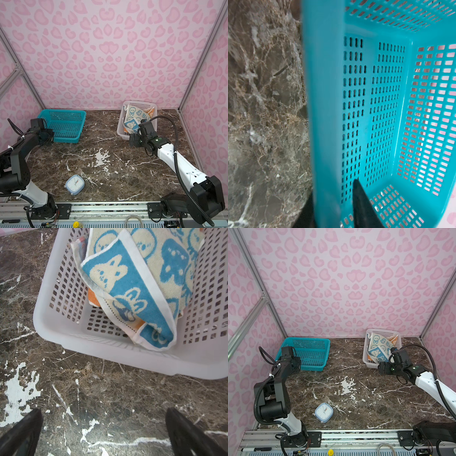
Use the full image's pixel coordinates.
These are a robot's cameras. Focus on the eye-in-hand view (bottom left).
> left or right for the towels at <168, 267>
Right.
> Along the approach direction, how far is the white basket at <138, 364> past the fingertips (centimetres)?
6.1 cm.
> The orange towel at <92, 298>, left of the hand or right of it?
Left.
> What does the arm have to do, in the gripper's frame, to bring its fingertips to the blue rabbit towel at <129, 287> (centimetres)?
4.4 cm to the right; 6.9 cm up; 15.8 cm forward.
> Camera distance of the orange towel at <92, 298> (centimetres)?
27.3 cm.
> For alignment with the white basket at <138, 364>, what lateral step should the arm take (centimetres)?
4.3 cm to the right.
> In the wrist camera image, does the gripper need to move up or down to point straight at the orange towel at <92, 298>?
Up.
